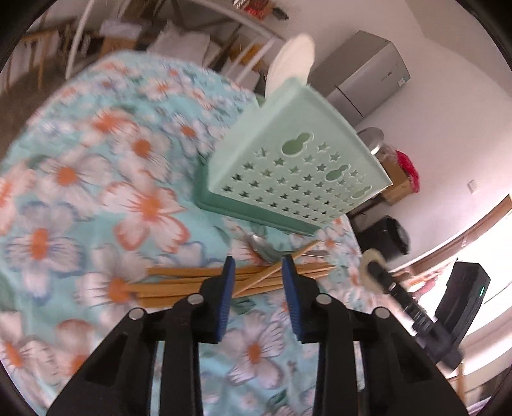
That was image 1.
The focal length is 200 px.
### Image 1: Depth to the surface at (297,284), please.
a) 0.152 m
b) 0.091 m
b

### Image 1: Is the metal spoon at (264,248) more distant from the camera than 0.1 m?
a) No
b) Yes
b

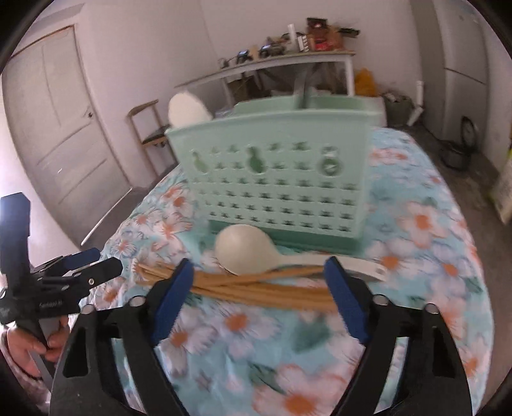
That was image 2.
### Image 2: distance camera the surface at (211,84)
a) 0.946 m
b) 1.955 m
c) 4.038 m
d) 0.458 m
b

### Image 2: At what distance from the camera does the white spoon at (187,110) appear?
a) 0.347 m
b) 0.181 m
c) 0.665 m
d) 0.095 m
b

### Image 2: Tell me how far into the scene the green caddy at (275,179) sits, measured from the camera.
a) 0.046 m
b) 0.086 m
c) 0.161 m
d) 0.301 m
c

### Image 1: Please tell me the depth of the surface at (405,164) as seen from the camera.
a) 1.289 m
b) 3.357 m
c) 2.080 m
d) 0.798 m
a

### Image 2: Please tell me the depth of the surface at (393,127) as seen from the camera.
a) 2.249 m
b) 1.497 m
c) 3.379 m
b

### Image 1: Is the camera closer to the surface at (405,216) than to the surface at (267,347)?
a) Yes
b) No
b

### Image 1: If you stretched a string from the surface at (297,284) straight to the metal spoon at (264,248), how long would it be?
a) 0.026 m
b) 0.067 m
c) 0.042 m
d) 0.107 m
d

